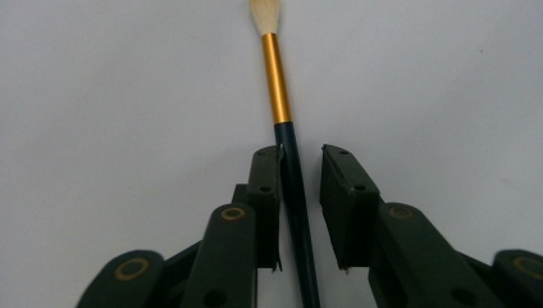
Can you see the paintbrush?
Yep.

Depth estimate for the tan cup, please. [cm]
Not visible.

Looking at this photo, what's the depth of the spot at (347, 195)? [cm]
About 7.2 cm.

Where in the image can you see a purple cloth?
No purple cloth in view.

